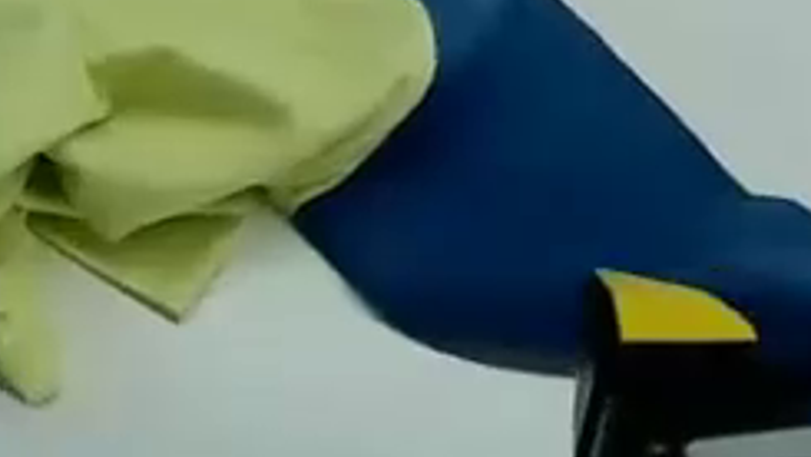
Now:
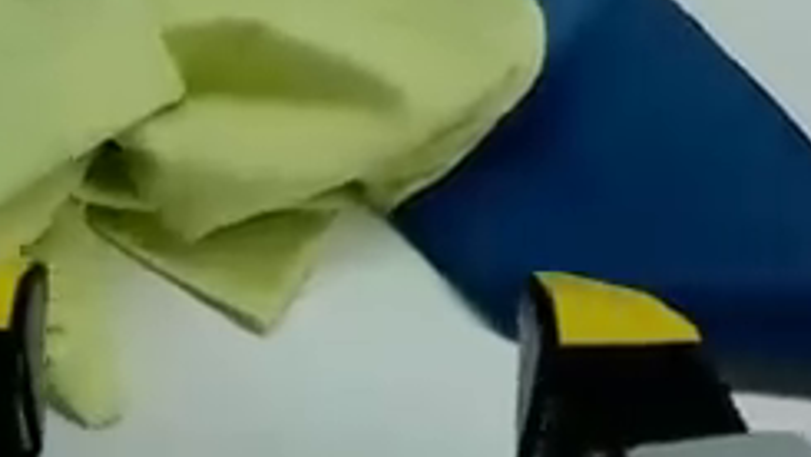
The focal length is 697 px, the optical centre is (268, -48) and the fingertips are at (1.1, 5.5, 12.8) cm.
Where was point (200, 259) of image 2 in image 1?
[124, 257]
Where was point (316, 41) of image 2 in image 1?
[221, 64]
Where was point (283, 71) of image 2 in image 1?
[195, 90]
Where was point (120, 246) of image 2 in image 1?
[57, 247]
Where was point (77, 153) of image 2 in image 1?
[14, 165]
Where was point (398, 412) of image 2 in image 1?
[300, 395]
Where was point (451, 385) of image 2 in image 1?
[355, 379]
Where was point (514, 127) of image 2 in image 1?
[407, 137]
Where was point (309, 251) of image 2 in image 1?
[219, 250]
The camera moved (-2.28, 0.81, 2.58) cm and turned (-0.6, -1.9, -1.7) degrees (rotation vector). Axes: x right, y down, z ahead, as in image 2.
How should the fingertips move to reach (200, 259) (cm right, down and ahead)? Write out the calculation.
In image 1: (124, 257)
Lens distortion: too large to triangulate
Depth ≈ 18.6 cm
Right of the camera ≈ -2.0 cm
Down from the camera ≈ 8.8 cm
Offset = (right, down, depth) - fingertips = (-2.0, 8.8, 18.6) - (1.1, 5.5, 12.8) = (-3.1, 3.3, 5.8) cm
Between the fingers? no
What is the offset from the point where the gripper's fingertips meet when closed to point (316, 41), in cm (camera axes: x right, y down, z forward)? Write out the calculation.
In image 1: (221, 64)
Lens distortion: small
Corrected for the turn = (221, 64) rotated by (0.6, 1.9, 1.7) degrees = (241, 55)
Disparity in x = 241 - 316 = -75 px
Pixels from centre = 241 - 268 = -27 px
Depth = (focal length × move right - pixels from centre × move ahead) / disparity = (697 × (-2.28) - (-27) × 2.58) / (-75) = (-1589.16 - (-69.66)) / (-75) = -1519.5 / (-75) = 20.3 cm
Right of the camera = (x - centre x) × depth / focal length = (316 - 268) × 20.3 / 697 = 1.4 cm
Down from the camera = (y - centre y) × depth / focal length = (41 - (-48)) × 20.3 / 697 = 2.6 cm
Offset = (right, down, depth) - fingertips = (1.4, 2.6, 20.3) - (1.1, 5.5, 12.8) = (0.3, -2.9, 7.5) cm
Between the fingers? no
